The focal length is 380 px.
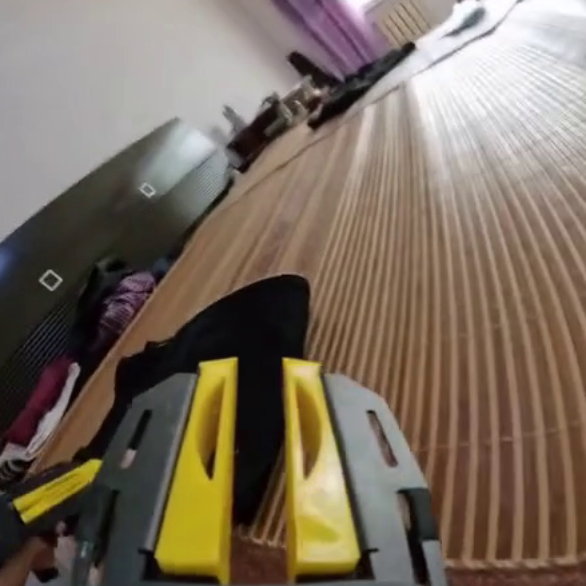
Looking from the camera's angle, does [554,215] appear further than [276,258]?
No

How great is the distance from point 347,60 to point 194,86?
7.100 feet

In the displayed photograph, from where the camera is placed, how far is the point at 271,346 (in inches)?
13.45

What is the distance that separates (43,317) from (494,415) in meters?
1.58

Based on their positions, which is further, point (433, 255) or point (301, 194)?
point (301, 194)

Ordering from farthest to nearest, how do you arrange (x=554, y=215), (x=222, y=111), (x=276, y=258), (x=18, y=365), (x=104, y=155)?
(x=222, y=111)
(x=104, y=155)
(x=18, y=365)
(x=276, y=258)
(x=554, y=215)

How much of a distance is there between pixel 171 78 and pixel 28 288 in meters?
1.95

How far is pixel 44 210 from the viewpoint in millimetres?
1468

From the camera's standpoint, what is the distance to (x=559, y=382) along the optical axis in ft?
0.55

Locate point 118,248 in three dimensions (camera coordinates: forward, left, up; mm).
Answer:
(1654, 820, 217)

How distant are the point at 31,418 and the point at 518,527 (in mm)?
1070

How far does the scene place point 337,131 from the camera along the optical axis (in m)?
1.05

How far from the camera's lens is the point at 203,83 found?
2710 millimetres

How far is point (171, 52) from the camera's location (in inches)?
100.34

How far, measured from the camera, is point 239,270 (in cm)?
72.6

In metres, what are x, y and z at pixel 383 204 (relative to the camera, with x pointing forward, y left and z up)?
(0.491, -0.122, 0.117)

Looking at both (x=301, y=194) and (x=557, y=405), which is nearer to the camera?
(x=557, y=405)

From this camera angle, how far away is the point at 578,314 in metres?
0.19

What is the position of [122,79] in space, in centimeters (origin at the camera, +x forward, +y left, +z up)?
(208.8, 107.6, 141.5)

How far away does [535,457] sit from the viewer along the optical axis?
0.15 metres

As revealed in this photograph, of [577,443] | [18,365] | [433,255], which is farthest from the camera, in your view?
[18,365]

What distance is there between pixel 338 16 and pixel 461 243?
14.785 feet

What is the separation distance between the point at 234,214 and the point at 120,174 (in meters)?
1.06
